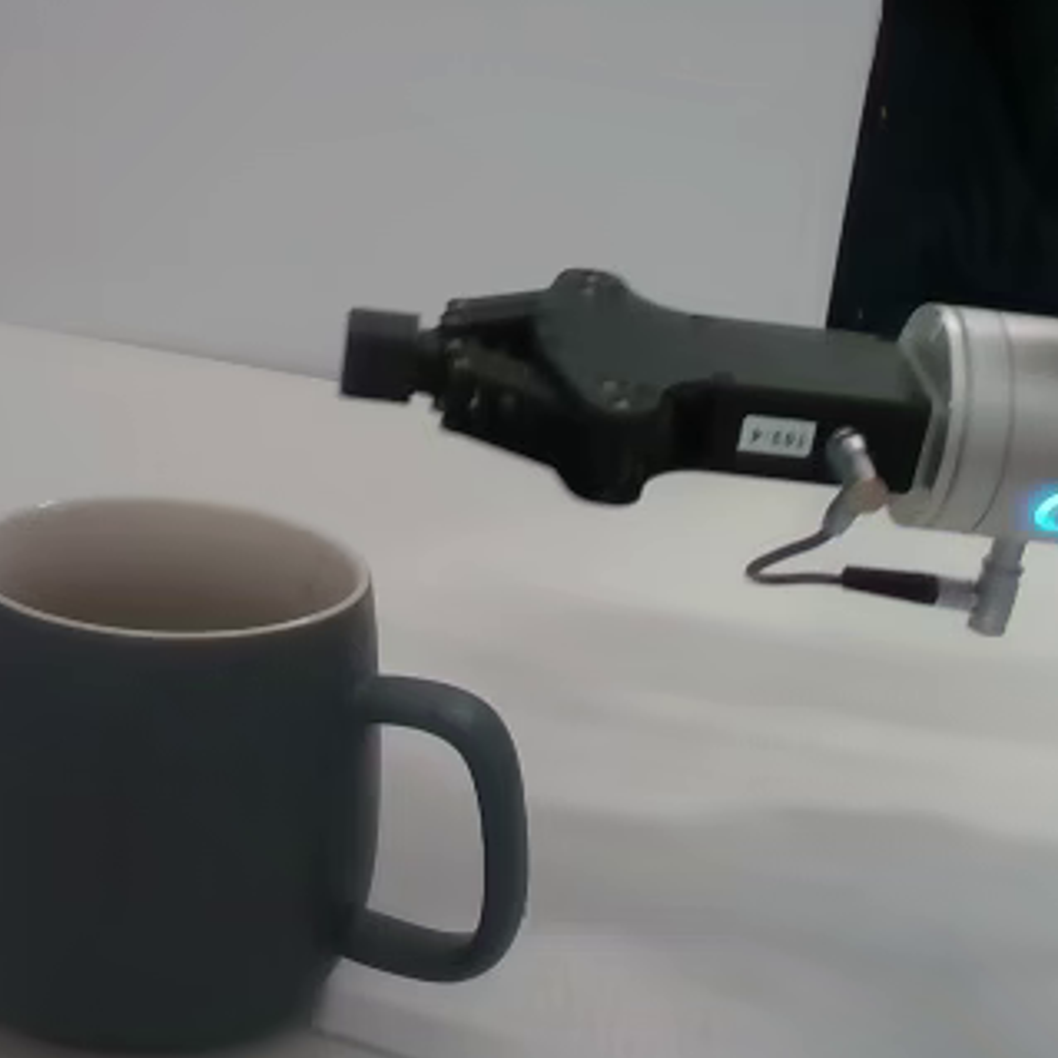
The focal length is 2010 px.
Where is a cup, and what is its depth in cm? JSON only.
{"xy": [160, 698], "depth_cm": 36.6}
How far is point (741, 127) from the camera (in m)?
0.799
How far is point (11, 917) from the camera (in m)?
0.375
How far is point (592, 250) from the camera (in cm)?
82.5
